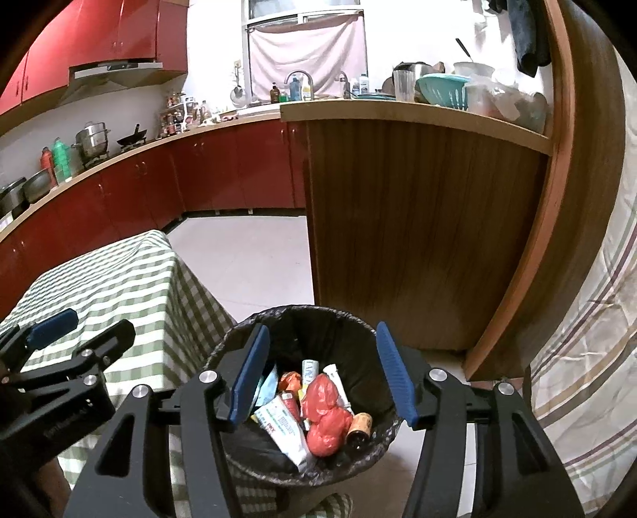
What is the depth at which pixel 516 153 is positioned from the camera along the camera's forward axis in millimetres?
344

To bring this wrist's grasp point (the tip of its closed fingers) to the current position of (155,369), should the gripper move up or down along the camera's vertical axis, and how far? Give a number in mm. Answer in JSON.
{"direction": "down", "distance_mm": 56}

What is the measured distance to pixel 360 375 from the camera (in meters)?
0.285

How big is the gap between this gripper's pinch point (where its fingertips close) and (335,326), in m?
0.187

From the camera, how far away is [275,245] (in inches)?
59.35

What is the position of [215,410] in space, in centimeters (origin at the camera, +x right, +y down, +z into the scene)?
(-3.3, 4.4, 6.1)

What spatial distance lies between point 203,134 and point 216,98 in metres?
0.634

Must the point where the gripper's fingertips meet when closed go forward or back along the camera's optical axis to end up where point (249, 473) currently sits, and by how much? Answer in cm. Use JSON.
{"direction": "forward", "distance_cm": 2.4}

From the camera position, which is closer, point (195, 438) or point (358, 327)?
point (195, 438)

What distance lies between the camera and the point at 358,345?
11.62 inches

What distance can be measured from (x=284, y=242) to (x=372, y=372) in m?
1.327

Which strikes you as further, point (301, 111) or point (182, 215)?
point (182, 215)

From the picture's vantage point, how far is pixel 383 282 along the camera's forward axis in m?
0.622

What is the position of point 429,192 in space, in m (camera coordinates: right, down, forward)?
(0.221, -0.159, 0.456)

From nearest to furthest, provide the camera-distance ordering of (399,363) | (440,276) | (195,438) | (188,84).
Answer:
(195,438) → (399,363) → (440,276) → (188,84)

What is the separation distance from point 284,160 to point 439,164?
1.341m

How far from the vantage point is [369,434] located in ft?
0.657

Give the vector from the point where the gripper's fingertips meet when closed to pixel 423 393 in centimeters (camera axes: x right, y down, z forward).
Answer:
(3.2, 0.4, -6.1)

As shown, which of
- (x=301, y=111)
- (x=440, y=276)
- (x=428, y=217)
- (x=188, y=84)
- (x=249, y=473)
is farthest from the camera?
(x=188, y=84)

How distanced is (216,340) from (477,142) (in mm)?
644

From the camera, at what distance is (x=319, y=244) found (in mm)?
589

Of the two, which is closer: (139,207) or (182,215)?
(139,207)

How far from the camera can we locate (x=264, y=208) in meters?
1.848

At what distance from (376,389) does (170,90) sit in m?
2.900

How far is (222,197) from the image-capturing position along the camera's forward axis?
1.794 metres

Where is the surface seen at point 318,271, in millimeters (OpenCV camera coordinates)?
(-11, 6, 643)
